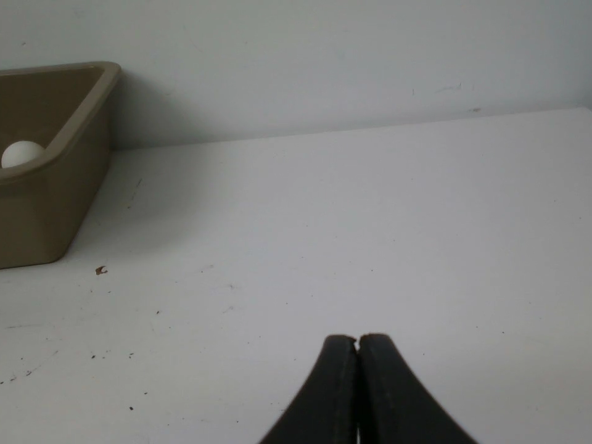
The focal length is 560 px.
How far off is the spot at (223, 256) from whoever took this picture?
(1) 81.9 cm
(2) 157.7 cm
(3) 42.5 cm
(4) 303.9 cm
(3)
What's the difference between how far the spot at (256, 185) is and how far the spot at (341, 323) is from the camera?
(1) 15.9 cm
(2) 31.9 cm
(1)
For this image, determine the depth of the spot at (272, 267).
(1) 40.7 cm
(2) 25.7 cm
(1)
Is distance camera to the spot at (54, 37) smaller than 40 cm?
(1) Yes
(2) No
(2)
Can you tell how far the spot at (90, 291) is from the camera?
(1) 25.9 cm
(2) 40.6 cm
(2)
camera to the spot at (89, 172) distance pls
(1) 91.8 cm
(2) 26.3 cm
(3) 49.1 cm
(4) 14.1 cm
(3)
